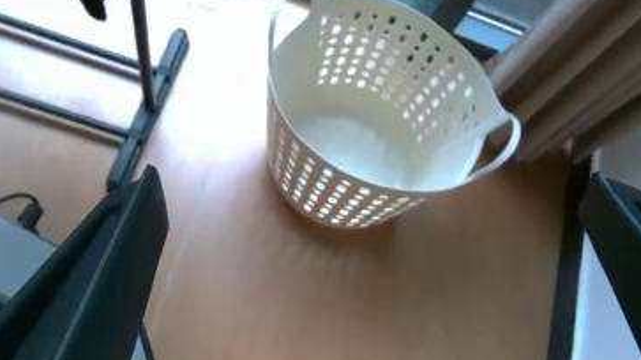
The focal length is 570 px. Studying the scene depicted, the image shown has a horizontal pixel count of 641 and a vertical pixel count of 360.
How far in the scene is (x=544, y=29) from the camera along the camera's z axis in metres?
1.109

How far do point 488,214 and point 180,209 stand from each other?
70.0cm

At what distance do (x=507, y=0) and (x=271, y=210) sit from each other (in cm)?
75.8

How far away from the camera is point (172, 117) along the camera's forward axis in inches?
48.52

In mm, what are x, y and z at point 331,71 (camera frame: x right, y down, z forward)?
(25, -234, 1259)

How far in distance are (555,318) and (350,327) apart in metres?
0.493

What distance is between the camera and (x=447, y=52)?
1113mm

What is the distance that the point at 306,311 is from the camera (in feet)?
3.801

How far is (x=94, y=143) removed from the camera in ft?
3.858

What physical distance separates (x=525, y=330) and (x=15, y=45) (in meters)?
1.258

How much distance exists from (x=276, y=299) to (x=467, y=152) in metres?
0.475

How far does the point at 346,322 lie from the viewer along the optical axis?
1.170 metres

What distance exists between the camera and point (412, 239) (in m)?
1.267

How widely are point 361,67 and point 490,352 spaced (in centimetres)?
68.1

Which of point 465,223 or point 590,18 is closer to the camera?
point 590,18

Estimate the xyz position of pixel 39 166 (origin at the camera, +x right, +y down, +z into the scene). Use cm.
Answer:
(-55.2, -2.5, 113.8)

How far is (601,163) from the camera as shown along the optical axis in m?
1.366

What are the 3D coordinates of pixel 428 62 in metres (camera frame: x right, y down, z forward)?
(0.219, -0.236, 1.167)

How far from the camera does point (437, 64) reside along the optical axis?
1.146 meters

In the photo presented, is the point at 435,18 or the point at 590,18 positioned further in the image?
the point at 435,18
